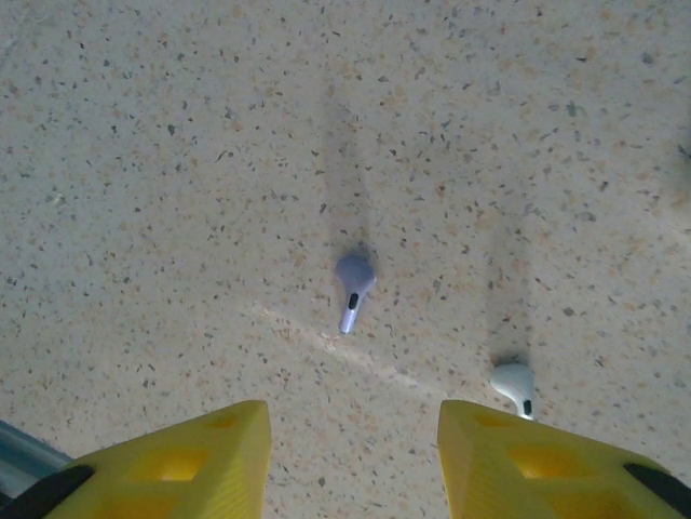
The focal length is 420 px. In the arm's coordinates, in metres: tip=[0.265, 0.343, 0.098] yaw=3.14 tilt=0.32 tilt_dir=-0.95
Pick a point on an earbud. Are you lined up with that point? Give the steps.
Earbud: at (512, 378)
Spot straight below the gripper: (392, 306)
Error right in the picture: about 0.048 m
Error up in the picture: about -0.025 m
Picture right, in the arm's axes = (cos(yaw), sin(yaw)) = (cos(3.14), sin(3.14)) = (-1.000, 0.002)
Picture up, in the arm's axes = (-sin(yaw), cos(yaw)) = (-0.002, -1.000)
Move = error right * picture right + error up * picture up = 0.048 * (-1.000, 0.002) + (-0.025) * (-0.002, -1.000) = (-0.048, 0.025) m
Goal = tip + move = (0.265, 0.343) + (-0.048, 0.025) = (0.217, 0.368) m
Distance to move = sqrt((-0.048)^2 + 0.025^2) = 0.054 m
Lined up (within 0.02 m)? 0.054 >= 0.02, so no
